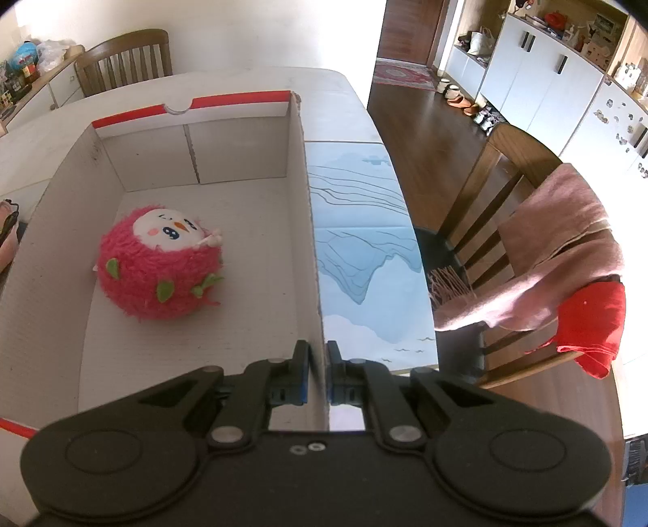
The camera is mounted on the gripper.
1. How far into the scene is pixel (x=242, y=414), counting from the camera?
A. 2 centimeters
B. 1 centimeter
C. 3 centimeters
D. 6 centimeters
D
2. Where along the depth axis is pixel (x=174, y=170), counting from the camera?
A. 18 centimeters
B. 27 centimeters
B
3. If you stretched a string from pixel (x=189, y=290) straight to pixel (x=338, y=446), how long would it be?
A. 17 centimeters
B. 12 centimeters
A
